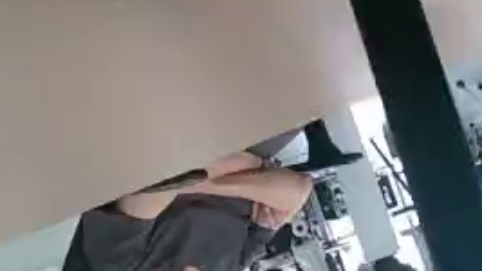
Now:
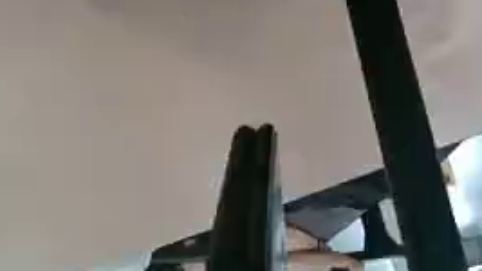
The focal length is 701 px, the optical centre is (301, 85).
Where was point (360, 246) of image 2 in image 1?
[304, 157]
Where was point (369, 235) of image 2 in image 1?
[312, 145]
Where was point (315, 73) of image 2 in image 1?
[275, 34]
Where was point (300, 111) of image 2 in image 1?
[256, 70]
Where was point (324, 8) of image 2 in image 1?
out of view
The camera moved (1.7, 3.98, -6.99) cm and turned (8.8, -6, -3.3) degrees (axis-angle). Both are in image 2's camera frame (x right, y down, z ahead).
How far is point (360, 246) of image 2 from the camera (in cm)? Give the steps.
In image 1: (304, 157)
Lens distortion: small
With the camera's turn undone = (304, 157) rotated by (-8.8, 6, 3.3) degrees = (371, 271)
Shift in y = 271 − 246 = 25 px
Pixels from centre = 271 − 85 = 186 px
Depth = (focal length × move down − pixels from centre × move ahead) / shift = (701 × 3.98 − 186 × (-6.99)) / 25 = (2789.98 − (-1300.14)) / 25 = 4090.12 / 25 = 163.6 cm
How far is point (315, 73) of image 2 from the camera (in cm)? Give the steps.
In image 1: (275, 34)
Lens distortion: small
With the camera's turn undone = (275, 34) rotated by (-8.8, 6, 3.3) degrees = (348, 143)
Shift in y = 143 − 73 = 70 px
Pixels from centre = 143 − 85 = 58 px
Depth = (focal length × move down − pixels from centre × move ahead) / shift = (701 × 3.98 − 58 × (-6.99)) / 70 = (2789.98 − (-405.42)) / 70 = 3195.4 / 70 = 45.6 cm
